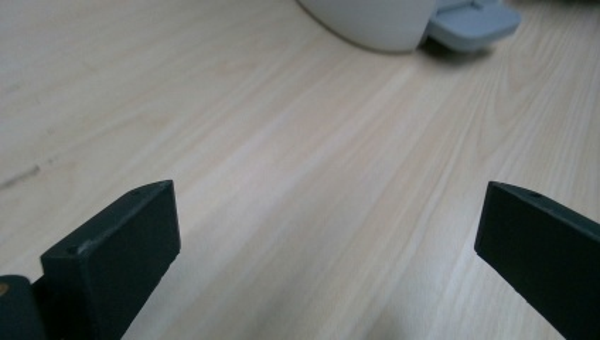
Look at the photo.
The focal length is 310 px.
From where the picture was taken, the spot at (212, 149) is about 17.9 cm away.
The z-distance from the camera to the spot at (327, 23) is 25.9 cm.
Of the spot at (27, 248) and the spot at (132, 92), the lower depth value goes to the spot at (27, 248).
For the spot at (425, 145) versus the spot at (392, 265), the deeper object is the spot at (425, 145).
